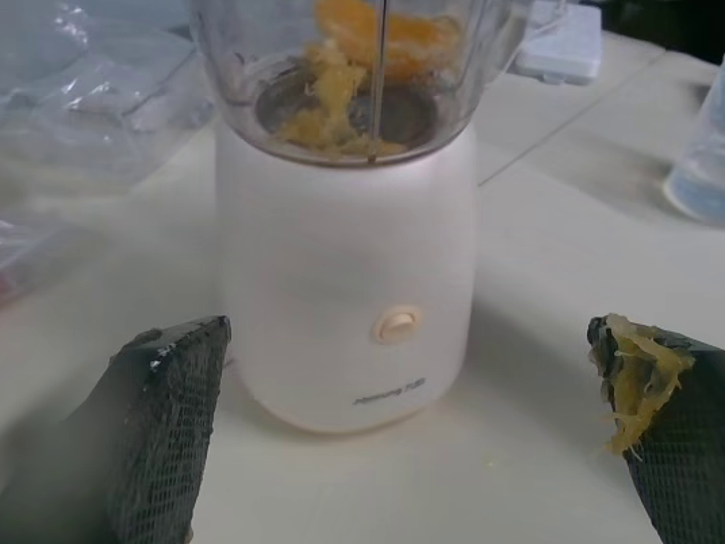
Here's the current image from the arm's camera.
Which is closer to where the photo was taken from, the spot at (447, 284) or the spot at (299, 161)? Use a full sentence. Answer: Of the two, the spot at (447, 284) and the spot at (299, 161), the one nearest the camera is the spot at (299, 161).
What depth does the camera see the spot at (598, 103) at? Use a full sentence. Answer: The camera is separated from the spot at (598, 103) by 0.573 m.
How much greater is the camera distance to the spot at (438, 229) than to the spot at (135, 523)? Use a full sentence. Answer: Along the depth axis, the spot at (438, 229) lies beyond the spot at (135, 523) by 0.160 m.
